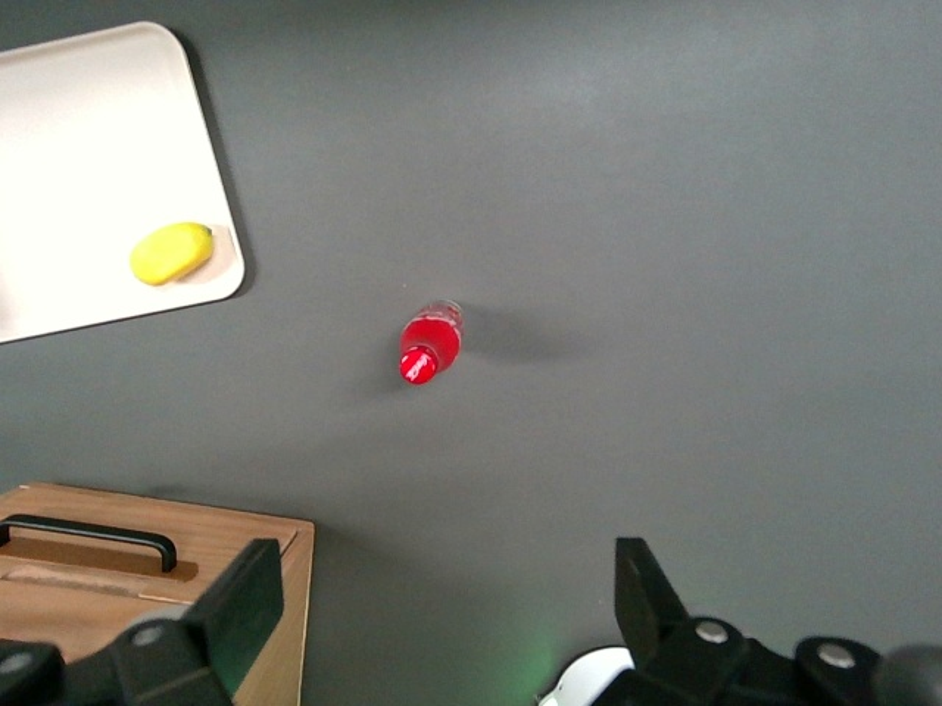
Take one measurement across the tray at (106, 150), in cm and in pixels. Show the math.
Actual size ≈ 27.0 cm
Opposite edges: (71, 38), (125, 317)
Apparent size = √((125 - 71)² + (317 - 38)²) = 284 px
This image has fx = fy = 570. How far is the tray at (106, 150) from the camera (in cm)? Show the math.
Distance from the camera = focal length × actual size / apparent size = 570 × 27.0 / 284 = 54.2 cm
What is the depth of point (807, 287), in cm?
58.4
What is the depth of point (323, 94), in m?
0.55
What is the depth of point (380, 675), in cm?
68.8
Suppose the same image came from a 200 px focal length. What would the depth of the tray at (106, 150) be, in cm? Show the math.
Distance from the camera = focal length × actual size / apparent size = 200 × 27.0 / 284 = 19.0 cm
